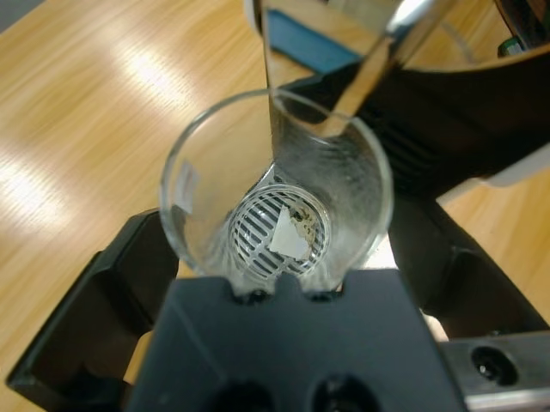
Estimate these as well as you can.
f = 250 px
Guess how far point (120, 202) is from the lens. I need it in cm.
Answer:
19.3 centimeters
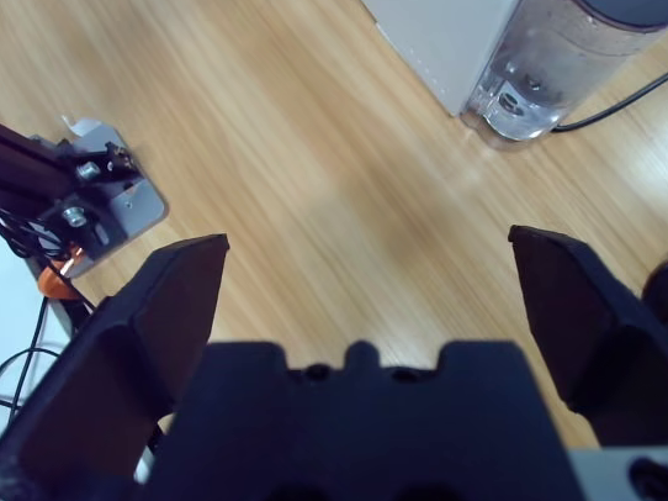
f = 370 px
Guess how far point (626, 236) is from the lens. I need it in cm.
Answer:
32.0 centimeters
